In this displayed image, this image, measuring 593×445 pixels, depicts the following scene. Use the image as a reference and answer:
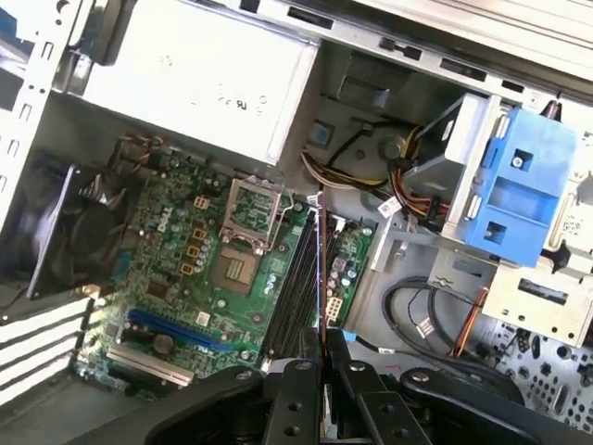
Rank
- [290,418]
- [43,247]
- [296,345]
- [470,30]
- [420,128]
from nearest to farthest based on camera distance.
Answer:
[290,418] → [470,30] → [43,247] → [420,128] → [296,345]

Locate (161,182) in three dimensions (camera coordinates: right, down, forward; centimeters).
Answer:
(-13.7, -4.5, 36.9)

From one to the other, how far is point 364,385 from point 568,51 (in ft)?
0.695

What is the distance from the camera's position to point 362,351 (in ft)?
1.237

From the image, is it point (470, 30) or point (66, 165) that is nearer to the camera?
point (470, 30)

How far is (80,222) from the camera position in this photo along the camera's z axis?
0.255m

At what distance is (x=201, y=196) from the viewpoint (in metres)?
0.366

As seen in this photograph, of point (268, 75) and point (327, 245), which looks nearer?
point (268, 75)

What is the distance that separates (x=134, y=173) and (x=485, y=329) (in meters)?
0.374

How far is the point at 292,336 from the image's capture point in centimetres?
36.0

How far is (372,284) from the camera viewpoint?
1.235ft

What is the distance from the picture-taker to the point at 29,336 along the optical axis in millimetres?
295

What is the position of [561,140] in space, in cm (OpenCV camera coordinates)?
(14.8, -4.8, 20.3)

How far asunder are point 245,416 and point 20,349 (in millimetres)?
285

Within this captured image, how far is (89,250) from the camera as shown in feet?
0.914

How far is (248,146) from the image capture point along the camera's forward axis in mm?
221

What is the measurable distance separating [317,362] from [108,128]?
0.253 m

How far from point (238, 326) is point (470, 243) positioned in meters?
0.244

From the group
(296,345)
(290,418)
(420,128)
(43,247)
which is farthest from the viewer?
(296,345)

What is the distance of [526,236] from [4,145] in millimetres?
304

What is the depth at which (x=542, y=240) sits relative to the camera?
0.203 m

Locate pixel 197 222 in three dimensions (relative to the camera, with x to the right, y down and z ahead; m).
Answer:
(-0.100, -0.004, 0.368)

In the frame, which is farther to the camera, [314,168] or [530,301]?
[314,168]
